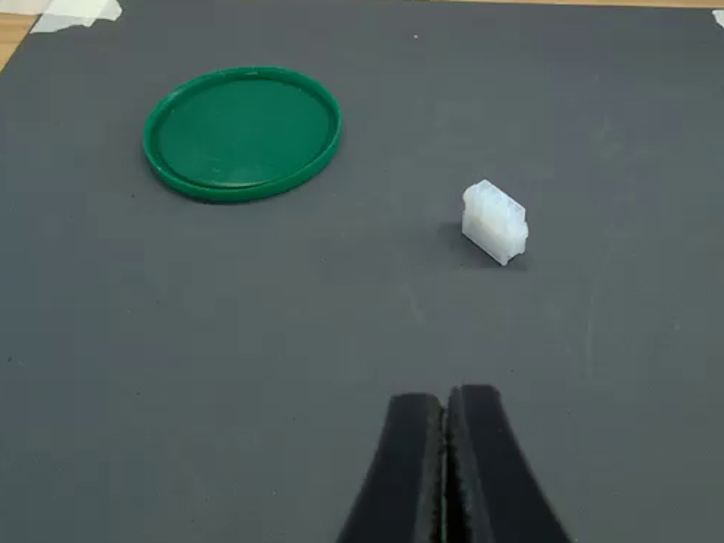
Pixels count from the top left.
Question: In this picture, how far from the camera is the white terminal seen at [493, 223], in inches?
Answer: It's about 13.7 in away.

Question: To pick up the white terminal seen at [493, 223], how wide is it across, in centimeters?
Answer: It's about 3.3 cm across.

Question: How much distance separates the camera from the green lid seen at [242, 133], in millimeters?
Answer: 403 mm or so.

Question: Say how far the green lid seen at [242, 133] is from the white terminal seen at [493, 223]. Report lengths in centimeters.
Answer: Close to 12.8 cm.

